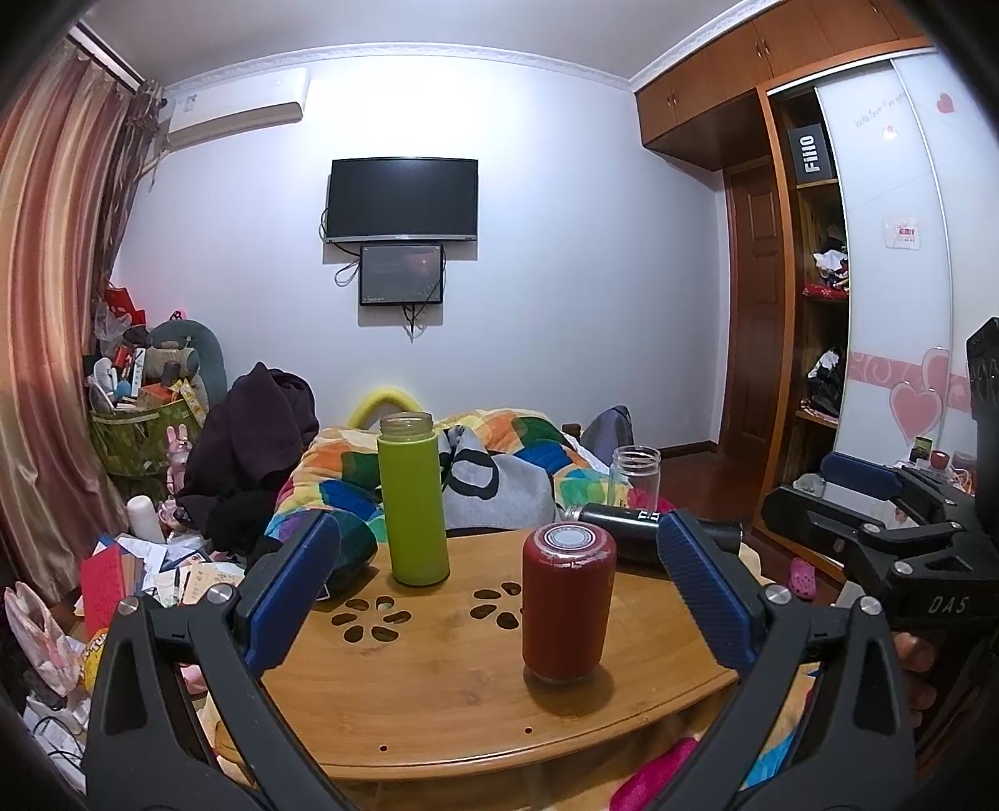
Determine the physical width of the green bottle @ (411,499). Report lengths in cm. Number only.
6.0
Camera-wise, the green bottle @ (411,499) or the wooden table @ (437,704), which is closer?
wooden table
